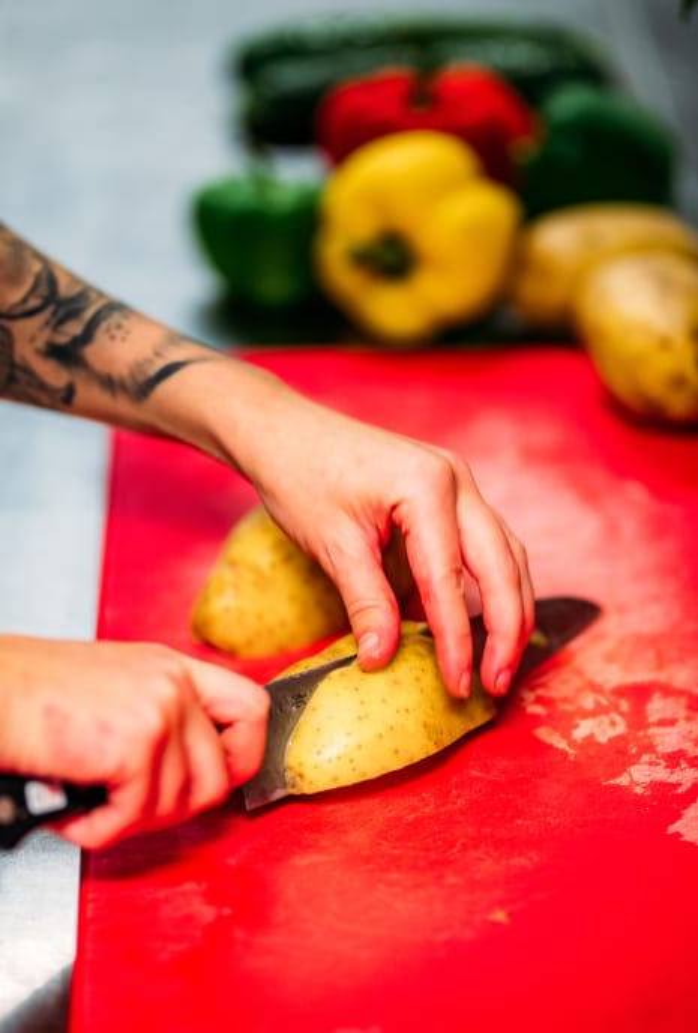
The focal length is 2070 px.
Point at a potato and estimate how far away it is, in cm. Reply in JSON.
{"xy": [275, 592], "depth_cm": 85.0}
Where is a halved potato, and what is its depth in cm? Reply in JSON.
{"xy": [377, 715], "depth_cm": 77.4}
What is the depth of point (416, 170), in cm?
107.6
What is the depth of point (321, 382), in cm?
106.4
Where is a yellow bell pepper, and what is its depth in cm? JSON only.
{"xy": [413, 236], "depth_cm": 108.3}
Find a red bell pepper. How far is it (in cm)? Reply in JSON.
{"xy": [430, 108], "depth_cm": 118.6}
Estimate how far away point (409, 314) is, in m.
1.098
